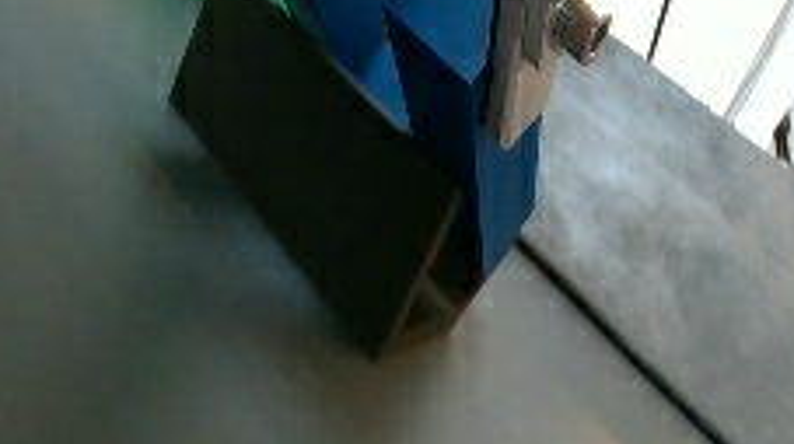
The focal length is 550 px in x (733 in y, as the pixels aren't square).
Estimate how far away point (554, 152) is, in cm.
42.5
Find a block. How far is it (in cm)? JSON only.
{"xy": [362, 211], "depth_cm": 17.3}
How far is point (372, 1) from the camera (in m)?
0.199
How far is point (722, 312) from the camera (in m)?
0.365
